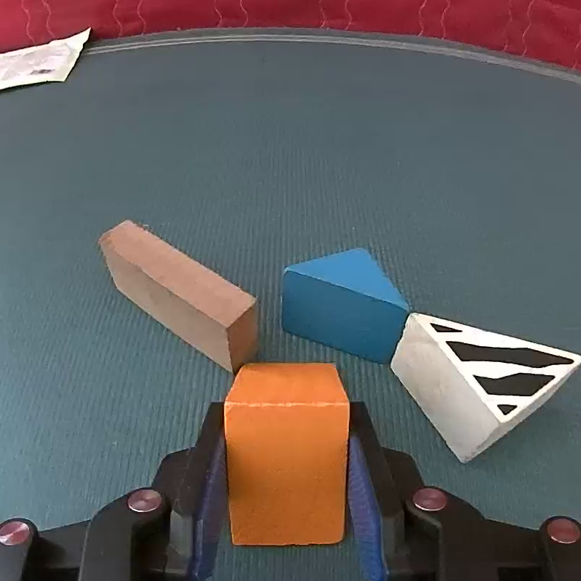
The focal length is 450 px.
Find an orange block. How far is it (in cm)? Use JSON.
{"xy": [286, 468], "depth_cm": 10.5}
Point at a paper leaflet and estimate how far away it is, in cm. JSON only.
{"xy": [17, 68], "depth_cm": 31.0}
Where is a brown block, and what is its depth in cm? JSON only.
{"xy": [181, 297], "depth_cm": 12.7}
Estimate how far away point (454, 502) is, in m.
0.076
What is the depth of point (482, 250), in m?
0.186
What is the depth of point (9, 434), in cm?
12.2
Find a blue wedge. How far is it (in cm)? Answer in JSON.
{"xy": [341, 305], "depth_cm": 13.4}
